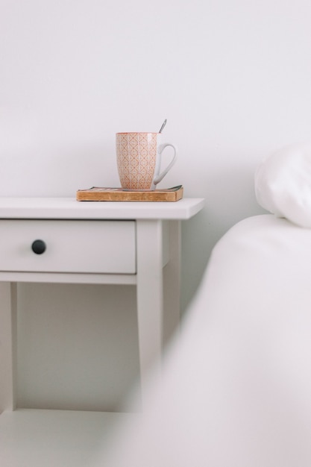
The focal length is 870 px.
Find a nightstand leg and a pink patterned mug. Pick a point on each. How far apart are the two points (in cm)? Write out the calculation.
Nightstand leg: at (150, 296), depth ≈ 149.0 cm
Pink patterned mug: at (141, 160), depth ≈ 163.7 cm
Offset in the image plane ≈ 24.5 cm
Depth offset = 163.7 − 149.0 = 14.7 cm
Total distance = √(offset in the image plane² + depth offset²) = √(24.5² + 14.7²) = 28.6 cm
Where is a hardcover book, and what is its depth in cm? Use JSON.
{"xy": [130, 195], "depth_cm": 159.2}
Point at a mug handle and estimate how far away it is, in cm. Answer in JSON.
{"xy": [169, 165], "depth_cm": 168.7}
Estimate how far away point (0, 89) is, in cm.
183.8
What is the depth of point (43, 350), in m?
1.90
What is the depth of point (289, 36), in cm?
173.9
